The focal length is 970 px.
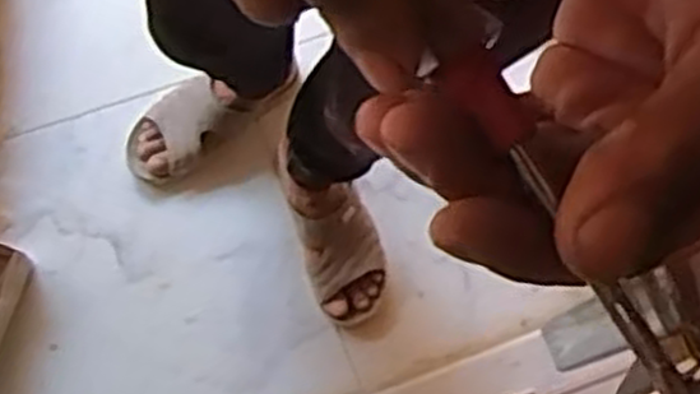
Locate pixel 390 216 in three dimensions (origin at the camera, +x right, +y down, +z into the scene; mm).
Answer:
(54, 25, 1293)

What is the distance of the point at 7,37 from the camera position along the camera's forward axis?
1310 millimetres

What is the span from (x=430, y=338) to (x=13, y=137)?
0.61 metres

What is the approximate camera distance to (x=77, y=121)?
4.262ft

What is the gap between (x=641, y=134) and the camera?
0.680 feet

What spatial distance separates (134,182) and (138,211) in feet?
0.14

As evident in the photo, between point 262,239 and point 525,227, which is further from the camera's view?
point 262,239

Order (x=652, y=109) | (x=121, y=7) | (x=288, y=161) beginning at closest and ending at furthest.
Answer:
1. (x=652, y=109)
2. (x=288, y=161)
3. (x=121, y=7)

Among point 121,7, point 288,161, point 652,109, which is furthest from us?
point 121,7

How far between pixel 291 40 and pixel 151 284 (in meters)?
0.39

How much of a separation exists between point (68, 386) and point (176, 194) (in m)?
0.29

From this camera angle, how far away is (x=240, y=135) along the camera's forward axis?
1.28 meters

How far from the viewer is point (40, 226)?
1255 mm

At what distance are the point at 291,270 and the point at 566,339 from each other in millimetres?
365

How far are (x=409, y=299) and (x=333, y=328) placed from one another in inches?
4.27

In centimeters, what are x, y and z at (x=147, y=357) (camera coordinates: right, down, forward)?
(-26.2, 20.8, 124.8)

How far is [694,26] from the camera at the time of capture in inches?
8.48

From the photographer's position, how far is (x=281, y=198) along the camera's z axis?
1.31m

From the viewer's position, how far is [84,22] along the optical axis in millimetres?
1338

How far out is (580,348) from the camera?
49.40 inches

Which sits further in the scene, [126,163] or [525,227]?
[126,163]

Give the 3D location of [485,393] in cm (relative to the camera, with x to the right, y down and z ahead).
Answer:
(17.1, 24.9, 124.9)

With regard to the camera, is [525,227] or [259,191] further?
[259,191]
